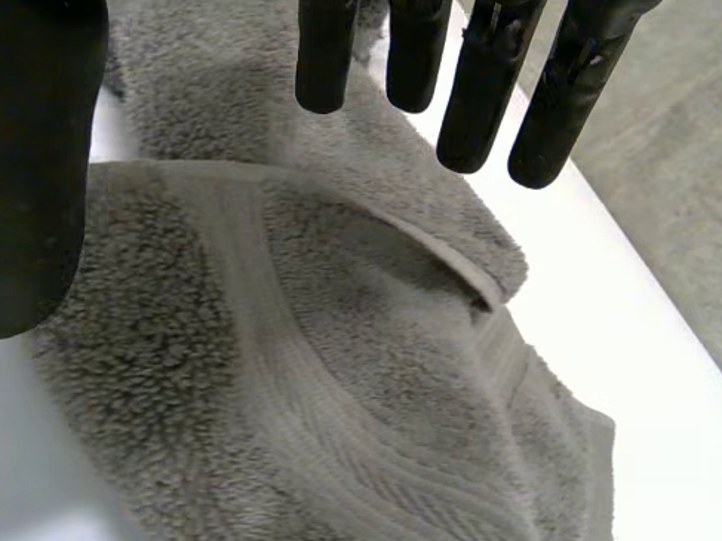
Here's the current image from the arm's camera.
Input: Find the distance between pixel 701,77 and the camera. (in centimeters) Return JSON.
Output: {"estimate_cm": 64.6}
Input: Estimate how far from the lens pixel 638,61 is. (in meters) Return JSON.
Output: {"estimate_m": 0.680}
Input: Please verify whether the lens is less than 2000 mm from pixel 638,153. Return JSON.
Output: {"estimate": true}
